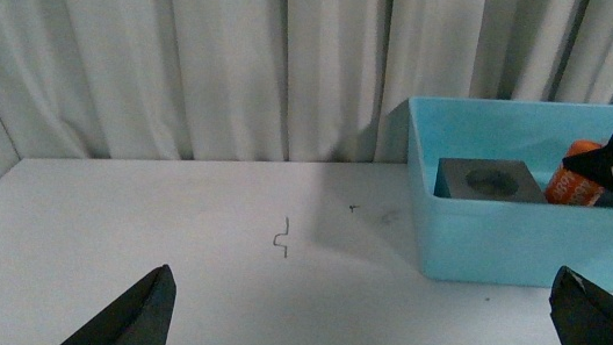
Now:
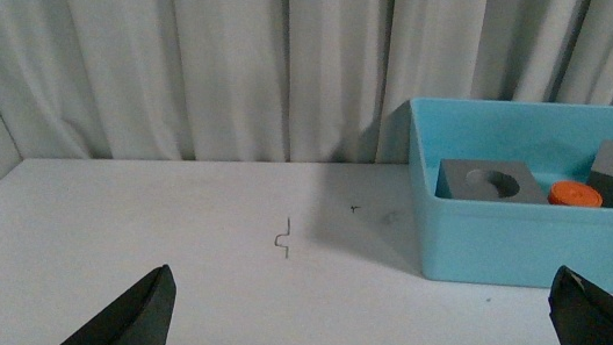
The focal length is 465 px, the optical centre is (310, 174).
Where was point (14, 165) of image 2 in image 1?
[12, 165]
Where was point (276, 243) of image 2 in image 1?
[275, 242]
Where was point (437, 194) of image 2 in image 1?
[435, 193]
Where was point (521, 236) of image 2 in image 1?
[520, 235]
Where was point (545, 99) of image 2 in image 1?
[543, 97]
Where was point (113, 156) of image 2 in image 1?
[111, 156]
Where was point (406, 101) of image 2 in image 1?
[405, 100]
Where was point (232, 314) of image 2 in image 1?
[231, 314]
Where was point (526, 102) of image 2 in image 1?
[525, 101]
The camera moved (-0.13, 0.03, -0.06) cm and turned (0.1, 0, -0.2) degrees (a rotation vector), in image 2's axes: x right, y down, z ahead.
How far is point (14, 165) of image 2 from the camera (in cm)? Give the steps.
In image 1: (12, 165)
Lens distortion: small
Corrected for the turn = (12, 165) rotated by (-0.1, 0, 0.2) degrees = (12, 165)
Disparity in x = 12 - 14 = -2 px, too small to triangulate
Depth by eye ≈ 64.8 cm
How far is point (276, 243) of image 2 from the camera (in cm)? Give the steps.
In image 1: (275, 242)
Lens distortion: small
Corrected for the turn = (275, 242) rotated by (-0.1, 0, 0.2) degrees = (275, 243)
Disparity in x = 275 - 276 = -1 px, too small to triangulate
Depth by eye ≈ 51.2 cm
